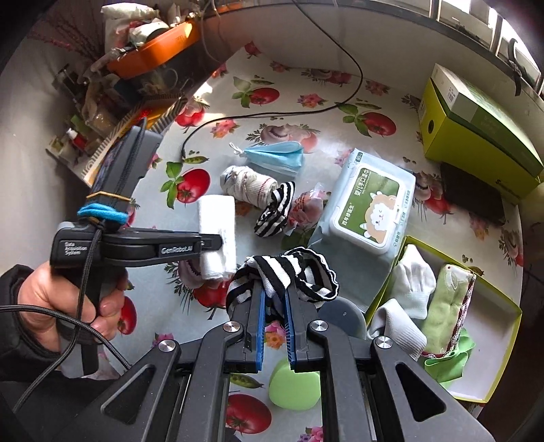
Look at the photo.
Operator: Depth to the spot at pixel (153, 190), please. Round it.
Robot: Approx. 34 cm
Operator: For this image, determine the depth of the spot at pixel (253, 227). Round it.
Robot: Approx. 28 cm
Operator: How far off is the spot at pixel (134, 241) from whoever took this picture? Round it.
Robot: Approx. 12 cm
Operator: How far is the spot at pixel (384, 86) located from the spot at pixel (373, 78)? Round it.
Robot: Approx. 3 cm
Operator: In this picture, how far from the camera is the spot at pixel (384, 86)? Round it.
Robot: Approx. 34 cm
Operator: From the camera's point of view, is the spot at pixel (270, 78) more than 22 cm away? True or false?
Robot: True
